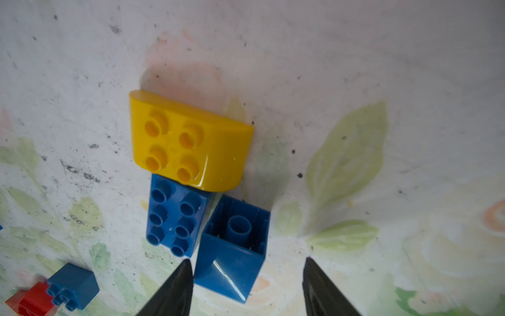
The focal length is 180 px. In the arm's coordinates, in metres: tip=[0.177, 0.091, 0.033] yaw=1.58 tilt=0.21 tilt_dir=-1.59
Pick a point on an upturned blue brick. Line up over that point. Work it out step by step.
Upturned blue brick: at (232, 246)
Spot straight below the gripper: (249, 264)
Offset right in the picture ≈ -0.007 m
Offset up in the picture ≈ 0.017 m
Picture right, in the arm's axes = (cos(yaw), sin(yaw)) = (cos(1.58), sin(1.58)) = (-0.009, 1.000)
Picture up, in the arm's axes = (-sin(yaw), cos(yaw)) = (-1.000, -0.009)
Move = offset right × picture right + offset up × picture up = -0.007 × (-0.009, 1.000) + 0.017 × (-1.000, -0.009) = (-0.017, -0.007) m
Goal = tip + move = (0.177, 0.091) + (-0.017, -0.007) = (0.160, 0.084) m
Length of the move = √((-0.017)² + (-0.007)²) = 0.018 m
Lined up to begin with (within 0.02 m)? 0.018 < 0.02, so yes
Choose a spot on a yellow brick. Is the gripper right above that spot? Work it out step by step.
Yellow brick: at (191, 139)
Spot straight below the gripper: (249, 264)
Offset right in the picture ≈ -0.027 m
Offset up in the picture ≈ 0.061 m
Picture right, in the arm's axes = (cos(yaw), sin(yaw)) = (cos(1.58), sin(1.58)) = (-0.009, 1.000)
Picture up, in the arm's axes = (-sin(yaw), cos(yaw)) = (-1.000, -0.009)
Move = offset right × picture right + offset up × picture up = -0.027 × (-0.009, 1.000) + 0.061 × (-1.000, -0.009) = (-0.061, -0.028) m
Goal = tip + move = (0.177, 0.091) + (-0.061, -0.028) = (0.116, 0.063) m
Length of the move = √((-0.061)² + (-0.028)²) = 0.067 m
Lined up (within 0.02 m)? 0.067 ≥ 0.02, so no
